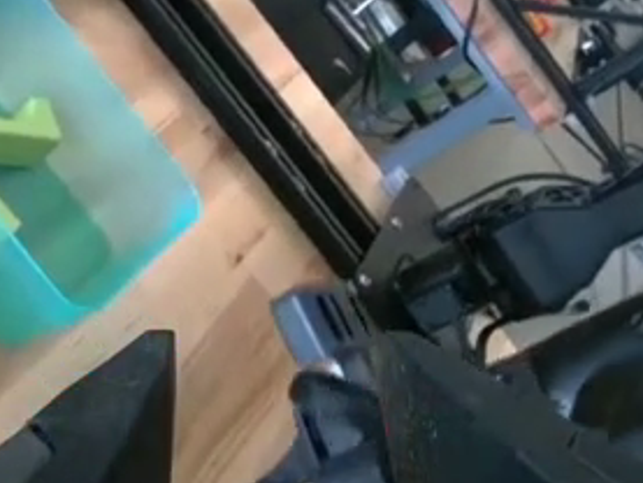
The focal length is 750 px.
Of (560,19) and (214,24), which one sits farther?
(560,19)

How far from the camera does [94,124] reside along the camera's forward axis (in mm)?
410

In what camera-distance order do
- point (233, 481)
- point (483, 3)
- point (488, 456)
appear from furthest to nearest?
point (483, 3) > point (233, 481) > point (488, 456)

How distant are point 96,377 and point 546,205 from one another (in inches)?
18.73

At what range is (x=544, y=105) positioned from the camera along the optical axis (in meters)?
1.564

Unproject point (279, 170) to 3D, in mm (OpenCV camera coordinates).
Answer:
(-34, -55, 586)

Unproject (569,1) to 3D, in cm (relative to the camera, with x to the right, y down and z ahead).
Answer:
(65.6, -64.5, 211.0)

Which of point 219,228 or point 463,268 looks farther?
point 463,268

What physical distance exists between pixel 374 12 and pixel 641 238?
7.576ft

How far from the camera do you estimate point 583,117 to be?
1.613 m

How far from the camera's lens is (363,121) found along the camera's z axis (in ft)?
7.943

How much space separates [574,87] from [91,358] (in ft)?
4.738

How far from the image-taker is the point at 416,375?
94mm

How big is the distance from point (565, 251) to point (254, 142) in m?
0.236

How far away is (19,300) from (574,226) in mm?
361

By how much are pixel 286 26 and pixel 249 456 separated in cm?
187.7

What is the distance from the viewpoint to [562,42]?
5.691 ft

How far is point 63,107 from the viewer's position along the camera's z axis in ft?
1.345

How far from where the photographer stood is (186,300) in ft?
1.509

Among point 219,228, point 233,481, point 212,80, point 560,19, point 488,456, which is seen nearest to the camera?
point 488,456

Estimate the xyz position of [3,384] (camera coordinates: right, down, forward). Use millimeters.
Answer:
(-149, 67, 337)

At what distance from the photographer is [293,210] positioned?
0.596 meters
